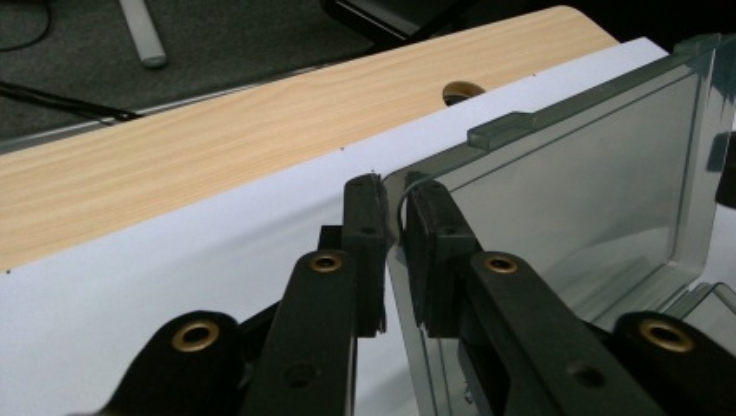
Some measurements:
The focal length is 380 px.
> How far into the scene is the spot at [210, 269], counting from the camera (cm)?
approx. 21.0 cm
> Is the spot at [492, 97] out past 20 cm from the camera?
yes
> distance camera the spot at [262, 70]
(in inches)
approx. 46.8 in
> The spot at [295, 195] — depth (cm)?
approx. 24.3 cm
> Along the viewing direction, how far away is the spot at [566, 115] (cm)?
approx. 14.8 cm
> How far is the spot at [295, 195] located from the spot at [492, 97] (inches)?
approx. 7.5 in
